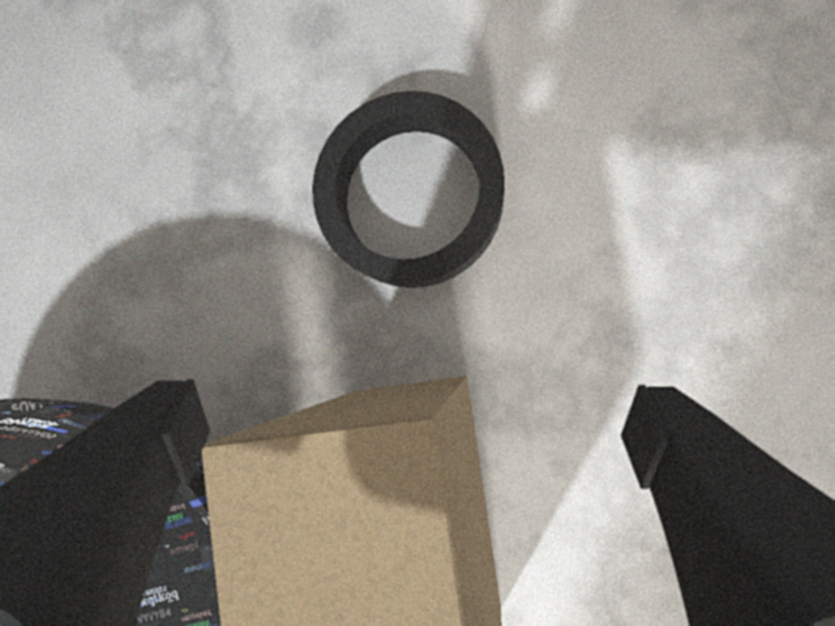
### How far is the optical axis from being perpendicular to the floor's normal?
81 degrees

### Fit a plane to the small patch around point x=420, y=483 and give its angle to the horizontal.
0 degrees

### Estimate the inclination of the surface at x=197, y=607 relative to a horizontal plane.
0 degrees

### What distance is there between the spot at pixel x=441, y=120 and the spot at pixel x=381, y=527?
21 cm

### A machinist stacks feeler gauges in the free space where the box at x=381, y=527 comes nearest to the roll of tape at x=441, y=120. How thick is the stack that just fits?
5 cm

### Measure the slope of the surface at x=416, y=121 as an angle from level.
89 degrees

